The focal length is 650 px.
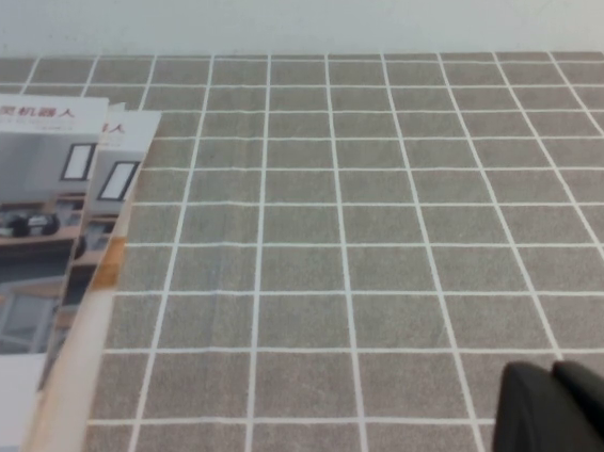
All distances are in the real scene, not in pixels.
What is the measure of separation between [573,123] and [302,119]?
0.200 meters

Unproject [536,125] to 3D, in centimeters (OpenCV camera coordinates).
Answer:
(17.2, -7.4, 48.4)

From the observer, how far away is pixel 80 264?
353 mm

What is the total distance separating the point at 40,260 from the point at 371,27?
0.338 metres

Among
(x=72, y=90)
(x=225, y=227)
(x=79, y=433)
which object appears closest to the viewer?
(x=79, y=433)

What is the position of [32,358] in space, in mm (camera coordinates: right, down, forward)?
(-127, 63, 304)

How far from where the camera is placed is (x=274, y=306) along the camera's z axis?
13.26 inches

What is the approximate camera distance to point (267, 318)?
330mm

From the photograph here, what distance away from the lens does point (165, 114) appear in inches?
18.70

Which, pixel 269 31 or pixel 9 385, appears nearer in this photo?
pixel 9 385

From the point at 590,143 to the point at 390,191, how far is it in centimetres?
16.0

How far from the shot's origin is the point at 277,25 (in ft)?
1.786

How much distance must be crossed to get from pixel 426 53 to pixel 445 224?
0.228 metres

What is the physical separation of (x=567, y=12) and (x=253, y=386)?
0.432 m

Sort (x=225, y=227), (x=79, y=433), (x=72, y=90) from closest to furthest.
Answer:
(x=79, y=433), (x=225, y=227), (x=72, y=90)

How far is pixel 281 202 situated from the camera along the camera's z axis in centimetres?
40.3

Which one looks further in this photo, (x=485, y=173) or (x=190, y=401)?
(x=485, y=173)

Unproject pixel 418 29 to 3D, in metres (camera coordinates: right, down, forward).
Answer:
(0.098, -0.166, 0.554)

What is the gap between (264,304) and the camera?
338 mm

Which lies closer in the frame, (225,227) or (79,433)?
(79,433)

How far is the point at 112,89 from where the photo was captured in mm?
501

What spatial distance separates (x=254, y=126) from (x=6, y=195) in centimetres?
17.2

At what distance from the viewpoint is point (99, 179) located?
0.413 meters
